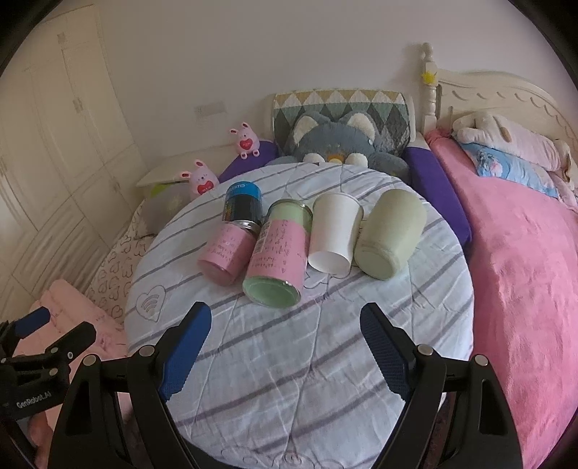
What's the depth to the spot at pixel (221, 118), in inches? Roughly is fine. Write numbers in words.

Forty-nine inches.

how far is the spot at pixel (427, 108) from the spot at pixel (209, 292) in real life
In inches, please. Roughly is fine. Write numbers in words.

Forty-nine inches.

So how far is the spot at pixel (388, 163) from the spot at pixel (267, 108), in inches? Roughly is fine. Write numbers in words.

Twenty-six inches.

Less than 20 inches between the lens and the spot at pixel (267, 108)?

No.

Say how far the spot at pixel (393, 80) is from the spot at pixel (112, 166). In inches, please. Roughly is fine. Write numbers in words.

Eighty-three inches.

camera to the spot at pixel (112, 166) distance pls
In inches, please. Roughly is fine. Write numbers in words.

Fifty-five inches.

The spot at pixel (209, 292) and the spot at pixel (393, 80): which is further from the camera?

The spot at pixel (393, 80).

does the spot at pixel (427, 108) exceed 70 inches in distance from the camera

No.

